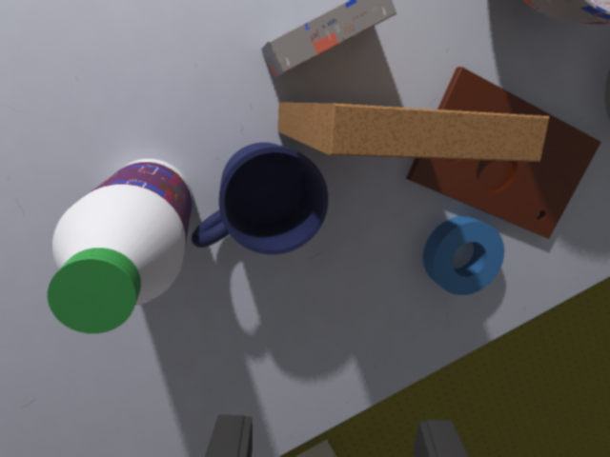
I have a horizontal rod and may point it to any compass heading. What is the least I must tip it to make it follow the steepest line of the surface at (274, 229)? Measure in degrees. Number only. 87
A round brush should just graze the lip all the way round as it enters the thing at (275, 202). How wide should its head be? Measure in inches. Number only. 2.5
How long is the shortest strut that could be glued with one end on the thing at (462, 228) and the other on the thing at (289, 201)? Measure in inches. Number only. 4.6
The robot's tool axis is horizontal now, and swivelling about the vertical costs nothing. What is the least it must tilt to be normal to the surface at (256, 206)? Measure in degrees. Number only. 90
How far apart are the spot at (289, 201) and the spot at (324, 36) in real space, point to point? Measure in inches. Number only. 4.7
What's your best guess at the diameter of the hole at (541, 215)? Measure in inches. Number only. 0.4
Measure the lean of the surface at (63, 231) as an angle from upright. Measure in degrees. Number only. 26
